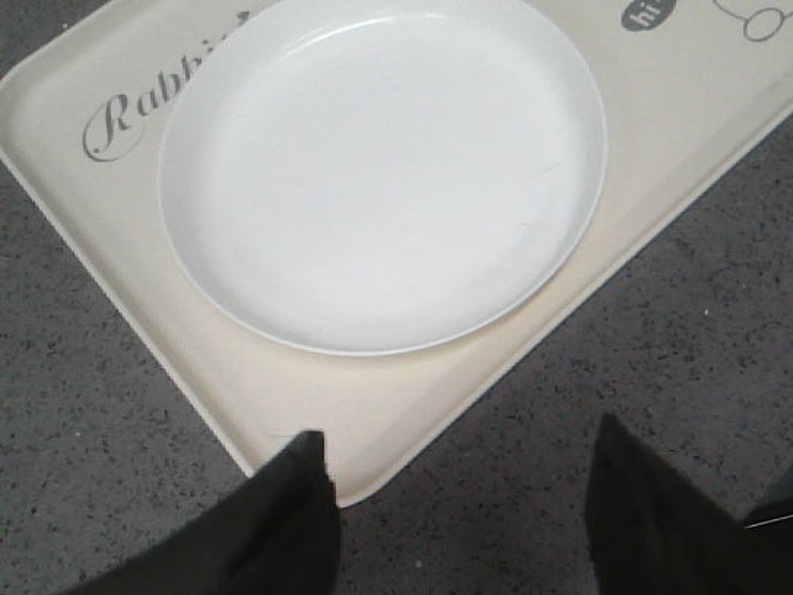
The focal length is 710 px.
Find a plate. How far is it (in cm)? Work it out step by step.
Position in the image: (381, 167)
Opposite edges: (158, 177), (603, 177)
Apparent size = 603 - 158 = 445 px
True size ≈ 18.3 cm
Distance from the camera = focal length · true size / apparent size = 710 · 18.3 / 445 = 29.2 cm
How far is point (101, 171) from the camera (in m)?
0.33
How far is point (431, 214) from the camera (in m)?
0.30
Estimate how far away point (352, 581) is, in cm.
25.2
